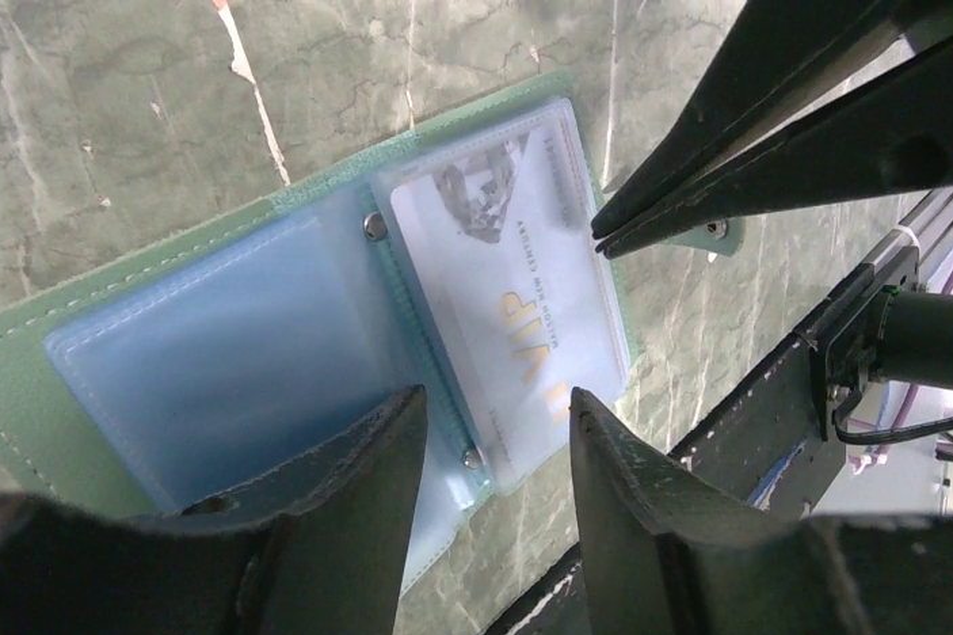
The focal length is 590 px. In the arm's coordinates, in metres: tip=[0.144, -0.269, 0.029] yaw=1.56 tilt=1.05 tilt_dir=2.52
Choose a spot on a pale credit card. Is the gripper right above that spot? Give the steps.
Pale credit card: at (494, 204)
Where the gripper would land: (477, 393)
Gap right in the image: about 0.001 m
Gap up in the image: about 0.049 m
Image right, in the arm's axes = (cos(yaw), sin(yaw)) = (cos(1.56), sin(1.56)) = (0.011, 1.000)
Image up, in the arm's axes = (-sin(yaw), cos(yaw)) = (-1.000, 0.011)
Move = gap right * image right + gap up * image up = 0.001 * (0.011, 1.000) + 0.049 * (-1.000, 0.011) = (-0.049, 0.002) m
New position = tip + move = (0.144, -0.269) + (-0.049, 0.002) = (0.095, -0.267) m
Distance to move = sqrt((-0.049)^2 + 0.002^2) = 0.049 m
Lined up (within 0.02 m)? 0.049 >= 0.02, so no
